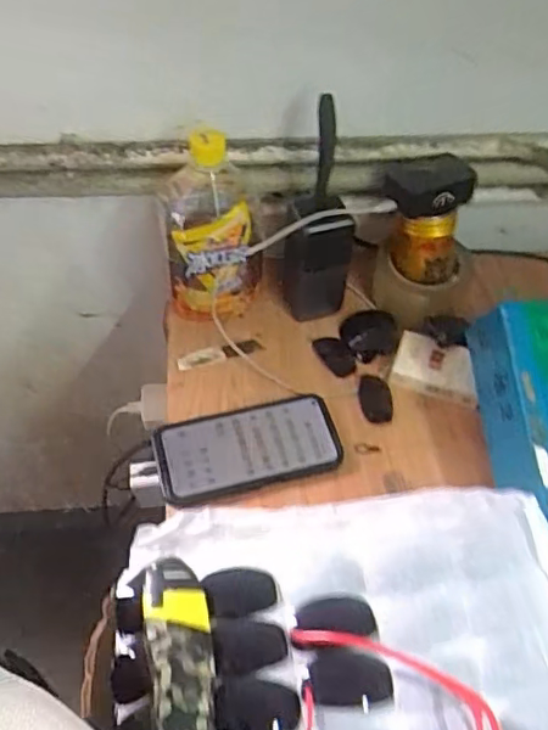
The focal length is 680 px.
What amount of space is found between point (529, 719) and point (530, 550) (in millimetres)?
100

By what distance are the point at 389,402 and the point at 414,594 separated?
9.39 inches

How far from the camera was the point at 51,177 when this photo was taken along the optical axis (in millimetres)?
669

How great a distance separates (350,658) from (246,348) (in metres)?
0.350

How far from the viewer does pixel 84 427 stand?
108.1cm

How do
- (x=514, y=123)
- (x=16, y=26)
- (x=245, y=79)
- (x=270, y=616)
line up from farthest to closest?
(x=514, y=123) > (x=245, y=79) > (x=16, y=26) > (x=270, y=616)

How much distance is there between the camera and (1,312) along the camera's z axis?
2.804 feet

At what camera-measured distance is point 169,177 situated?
0.662m

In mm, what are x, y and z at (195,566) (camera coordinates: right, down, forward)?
(-52, 135, 457)

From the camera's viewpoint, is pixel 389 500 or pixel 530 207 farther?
pixel 530 207

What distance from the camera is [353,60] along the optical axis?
64.3cm

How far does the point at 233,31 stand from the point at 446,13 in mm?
193

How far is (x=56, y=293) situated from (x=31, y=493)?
0.523m

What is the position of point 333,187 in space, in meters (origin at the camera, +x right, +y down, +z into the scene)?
(0.060, -0.180, 0.698)

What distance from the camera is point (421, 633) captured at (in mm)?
442

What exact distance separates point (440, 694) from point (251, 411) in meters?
0.306

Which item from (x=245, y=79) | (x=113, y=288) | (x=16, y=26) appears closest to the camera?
(x=16, y=26)

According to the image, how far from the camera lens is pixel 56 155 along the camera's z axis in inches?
25.69

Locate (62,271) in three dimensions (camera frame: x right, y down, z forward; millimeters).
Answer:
(-245, -108, 800)

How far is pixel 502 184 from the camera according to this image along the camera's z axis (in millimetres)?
731

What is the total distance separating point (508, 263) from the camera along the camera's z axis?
0.809 m
